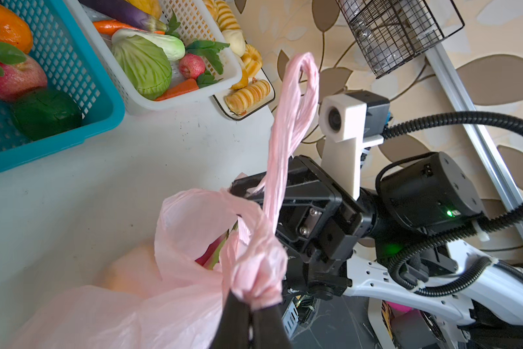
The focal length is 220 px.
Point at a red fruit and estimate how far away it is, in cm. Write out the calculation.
Location: (190, 64)
Opposite edges: (182, 74), (201, 58)
Size in pixels = √((201 − 182)² + (74 − 58)²) = 25 px
Physical size ≈ 5.3 cm
Distance = focal length × physical size ÷ size in pixels = 220 × 5.3 ÷ 25 = 46.6 cm
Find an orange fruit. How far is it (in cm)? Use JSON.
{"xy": [14, 34], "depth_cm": 27.9}
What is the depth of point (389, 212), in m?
0.21
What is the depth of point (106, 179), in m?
0.34
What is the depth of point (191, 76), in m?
0.47
